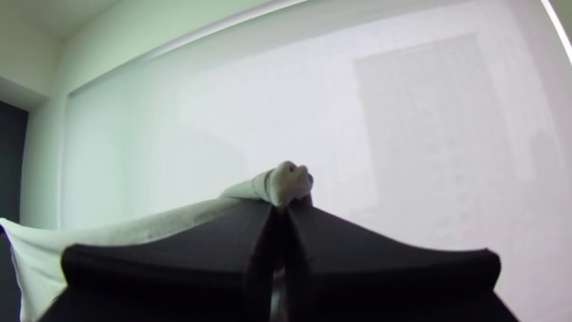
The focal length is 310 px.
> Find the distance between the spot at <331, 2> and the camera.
Depth: 30.6 in.
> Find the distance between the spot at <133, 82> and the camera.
Depth: 39.8 in.
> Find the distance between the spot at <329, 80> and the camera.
Depth: 29.3 in.
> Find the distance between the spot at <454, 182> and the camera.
Depth: 23.9 in.
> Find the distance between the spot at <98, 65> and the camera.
Depth: 43.8 in.
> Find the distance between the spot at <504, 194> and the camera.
Depth: 22.0 in.
